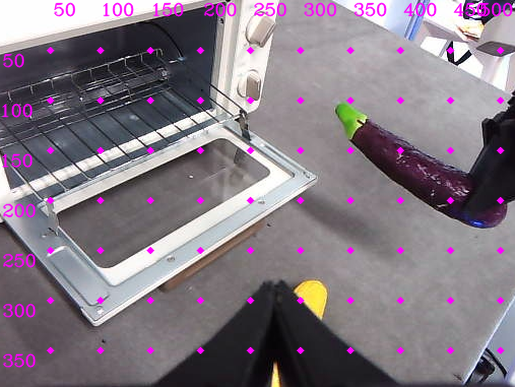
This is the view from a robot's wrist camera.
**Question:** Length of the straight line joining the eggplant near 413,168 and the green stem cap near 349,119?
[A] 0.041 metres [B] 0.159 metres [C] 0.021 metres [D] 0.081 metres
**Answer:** D

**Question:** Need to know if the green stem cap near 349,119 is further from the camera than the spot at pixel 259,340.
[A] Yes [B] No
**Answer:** A

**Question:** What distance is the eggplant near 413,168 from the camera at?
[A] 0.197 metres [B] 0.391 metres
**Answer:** B

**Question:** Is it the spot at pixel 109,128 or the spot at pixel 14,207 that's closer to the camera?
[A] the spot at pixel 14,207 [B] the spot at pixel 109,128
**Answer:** A

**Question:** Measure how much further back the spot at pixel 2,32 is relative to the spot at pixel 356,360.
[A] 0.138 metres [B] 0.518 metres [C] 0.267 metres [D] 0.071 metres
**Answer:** C

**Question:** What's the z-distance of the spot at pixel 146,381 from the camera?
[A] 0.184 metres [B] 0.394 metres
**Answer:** B

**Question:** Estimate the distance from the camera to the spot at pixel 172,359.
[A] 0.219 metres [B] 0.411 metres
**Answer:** B

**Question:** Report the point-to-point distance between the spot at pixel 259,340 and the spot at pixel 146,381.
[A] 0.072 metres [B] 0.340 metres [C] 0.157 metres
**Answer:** B

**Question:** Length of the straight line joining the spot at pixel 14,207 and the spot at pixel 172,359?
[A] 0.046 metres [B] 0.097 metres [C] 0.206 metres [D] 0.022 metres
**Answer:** C

